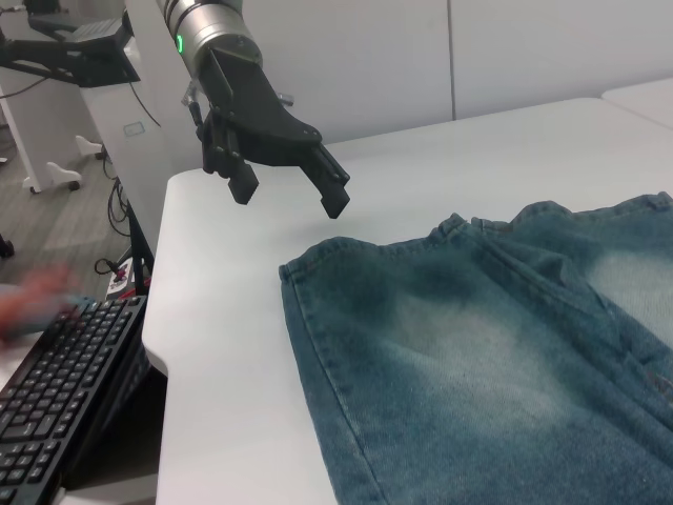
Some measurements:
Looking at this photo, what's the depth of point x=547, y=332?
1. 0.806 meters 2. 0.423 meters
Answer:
2
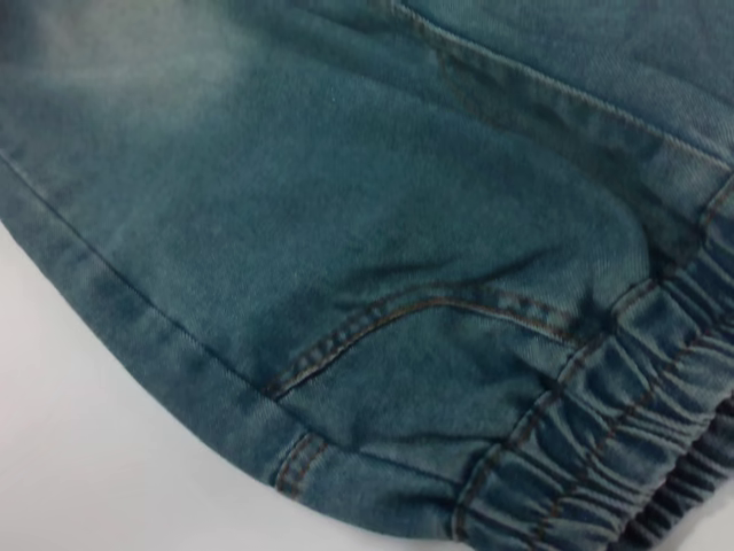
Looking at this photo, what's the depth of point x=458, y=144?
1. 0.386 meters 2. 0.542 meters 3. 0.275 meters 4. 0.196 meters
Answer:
3
